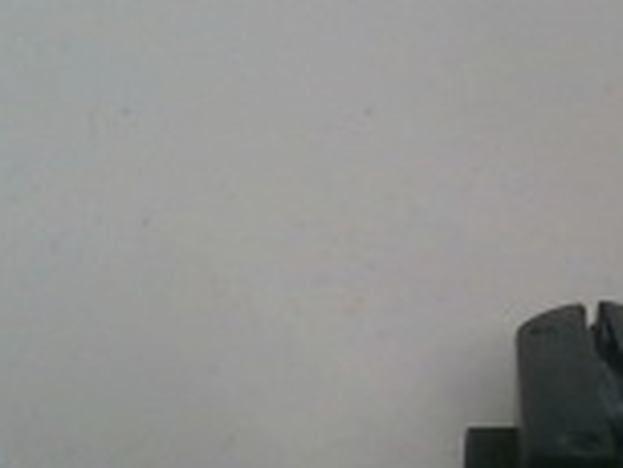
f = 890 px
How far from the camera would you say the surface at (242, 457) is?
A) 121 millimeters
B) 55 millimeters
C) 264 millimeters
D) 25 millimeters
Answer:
A) 121 millimeters
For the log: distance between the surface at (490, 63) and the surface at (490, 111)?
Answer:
9 millimeters
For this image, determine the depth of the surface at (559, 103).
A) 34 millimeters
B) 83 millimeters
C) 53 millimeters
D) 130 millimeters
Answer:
D) 130 millimeters
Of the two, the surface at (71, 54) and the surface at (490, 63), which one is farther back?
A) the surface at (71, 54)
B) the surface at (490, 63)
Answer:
A) the surface at (71, 54)
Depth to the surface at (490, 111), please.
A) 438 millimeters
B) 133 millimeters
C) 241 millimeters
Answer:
B) 133 millimeters
